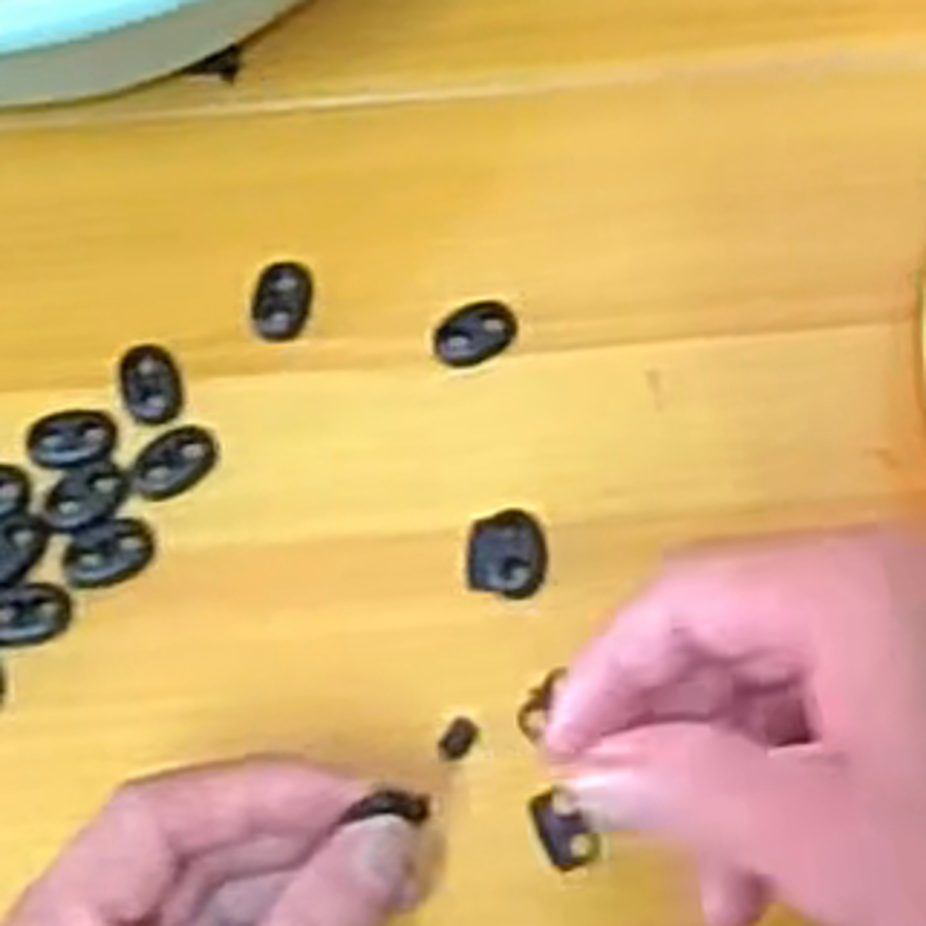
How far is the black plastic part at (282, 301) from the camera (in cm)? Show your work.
Edge pixels: (282, 260), (282, 342)
Physical size ≈ 2.2 cm
Size in the image = 342 - 260 = 82 px
Focal length ≈ 2040 px
Depth = focal length · physical size / size in the image = 2040 · 2.2 / 82 = 54.7 cm
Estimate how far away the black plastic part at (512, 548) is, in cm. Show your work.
Edge pixels: (509, 508), (509, 600)
Physical size ≈ 2.3 cm
Size in the image = 600 - 508 = 92 px
Depth = focal length · physical size / size in the image = 2040 · 2.3 / 92 = 51.0 cm
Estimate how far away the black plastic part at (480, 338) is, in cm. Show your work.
Edge pixels: (432, 333), (518, 333)
Physical size ≈ 2.3 cm
Size in the image = 518 - 432 = 86 px
Depth = focal length · physical size / size in the image = 2040 · 2.3 / 86 = 54.6 cm
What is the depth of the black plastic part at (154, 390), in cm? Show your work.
Edge pixels: (150, 344), (150, 425)
Physical size ≈ 2.1 cm
Size in the image = 425 - 344 = 81 px
Depth = focal length · physical size / size in the image = 2040 · 2.1 / 81 = 52.9 cm
